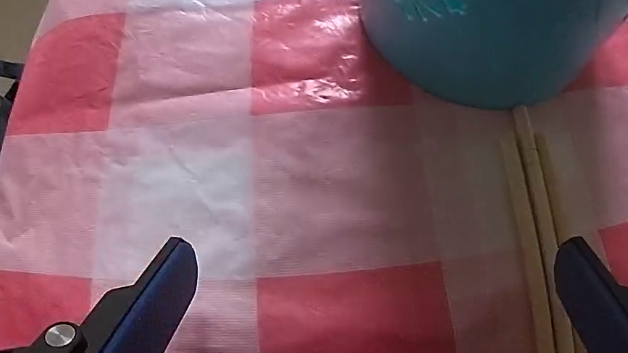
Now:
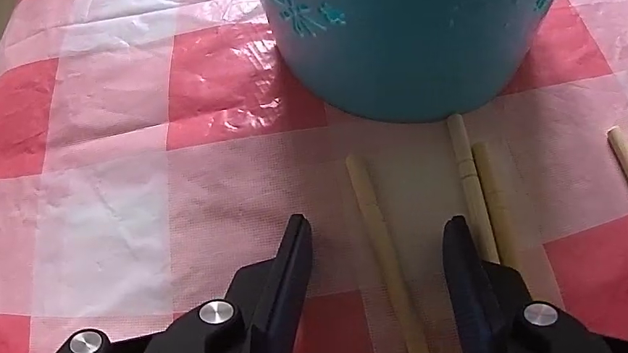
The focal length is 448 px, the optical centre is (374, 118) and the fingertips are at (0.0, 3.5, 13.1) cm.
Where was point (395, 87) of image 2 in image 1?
[485, 77]
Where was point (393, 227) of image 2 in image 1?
[468, 205]
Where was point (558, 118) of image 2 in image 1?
[612, 117]
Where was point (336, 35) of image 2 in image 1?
[448, 23]
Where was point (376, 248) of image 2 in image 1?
[455, 223]
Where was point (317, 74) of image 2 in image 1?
[410, 55]
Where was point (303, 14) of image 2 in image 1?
out of view
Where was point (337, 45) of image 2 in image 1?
[445, 32]
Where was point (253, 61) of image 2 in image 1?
[338, 35]
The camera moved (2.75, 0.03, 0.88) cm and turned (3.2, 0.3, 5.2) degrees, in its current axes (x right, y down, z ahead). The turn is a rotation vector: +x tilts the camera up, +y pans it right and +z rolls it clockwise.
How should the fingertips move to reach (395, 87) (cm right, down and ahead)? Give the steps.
In image 1: (485, 77)
Lens distortion: small
With the camera's turn undone = (485, 77) rotated by (-3.2, -0.3, -5.2) degrees = (479, 92)
Disparity in x = 479 - 395 = 84 px
Pixels from centre = 479 - 374 = 105 px
Depth = (focal length · move right - pixels from centre · move ahead) / disparity = (448 · 2.75 - 105 · 0.88) / 84 = (1232 - 92.4) / 84 = 1139.6 / 84 = 13.6 cm
Right of the camera = (x - centre x) · depth / focal length = (395 - 374) · 13.6 / 448 = 0.6 cm
Down from the camera = (y - centre y) · depth / focal length = (87 - 118) · 13.6 / 448 = -0.9 cm
From the fingertips = (right, down, depth) - fingertips = (0.6, -0.9, 13.6) - (0.0, 3.5, 13.1) = (0.6, -4.4, 0.5) cm
Between the fingers? no
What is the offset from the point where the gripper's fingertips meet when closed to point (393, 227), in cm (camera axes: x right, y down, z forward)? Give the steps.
In image 1: (468, 205)
Lens distortion: small
With the camera's turn undone = (468, 205) rotated by (-3.2, -0.3, -5.2) degrees = (475, 222)
Disparity in x = 475 - 393 = 82 px
Pixels from centre = 475 - 374 = 101 px
Depth = (focal length · move right - pixels from centre · move ahead) / disparity = (448 · 2.75 - 101 · 0.88) / 82 = (1232 - 88.88) / 82 = 1143.12 / 82 = 13.9 cm
Right of the camera = (x - centre x) · depth / focal length = (393 - 374) · 13.9 / 448 = 0.6 cm
Down from the camera = (y - centre y) · depth / focal length = (227 - 118) · 13.9 / 448 = 3.4 cm
From the fingertips = (right, down, depth) - fingertips = (0.6, 3.4, 13.9) - (0.0, 3.5, 13.1) = (0.6, -0.1, 0.8) cm
Between the fingers? maybe
